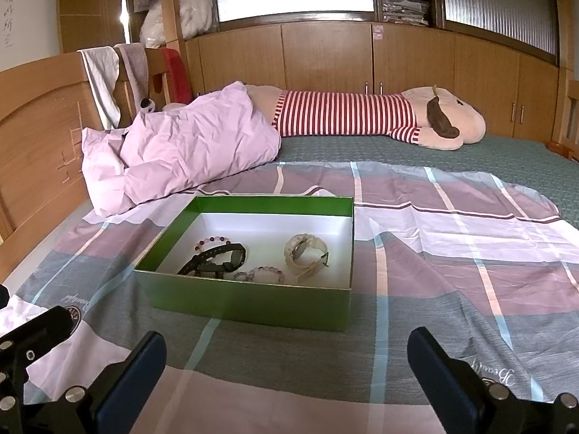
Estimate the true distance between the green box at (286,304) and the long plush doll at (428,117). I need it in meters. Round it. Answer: roughly 0.90 meters
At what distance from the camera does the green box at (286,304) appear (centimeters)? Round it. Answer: roughly 31 centimeters
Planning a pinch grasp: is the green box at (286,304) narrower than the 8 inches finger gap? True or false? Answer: false
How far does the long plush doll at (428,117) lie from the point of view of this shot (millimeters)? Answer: roughly 855 millimeters
